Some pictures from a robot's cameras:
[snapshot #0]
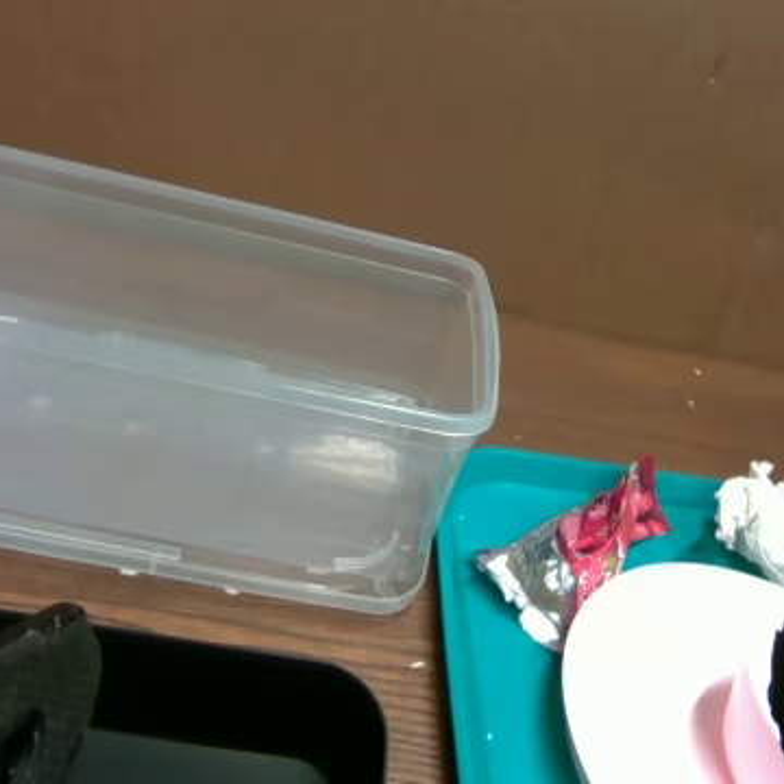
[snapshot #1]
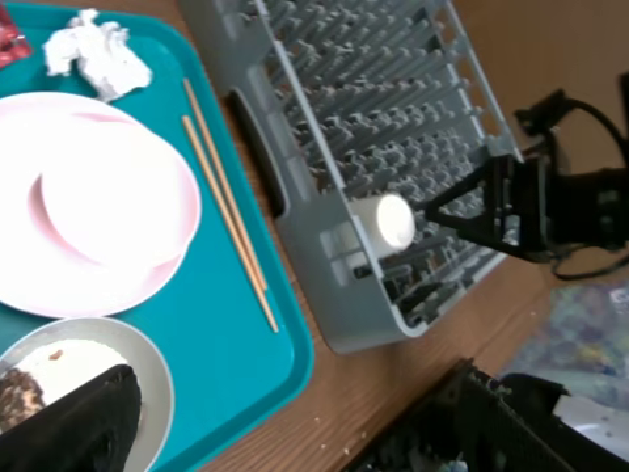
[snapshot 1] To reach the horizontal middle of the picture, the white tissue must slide right.
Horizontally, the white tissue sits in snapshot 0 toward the right.
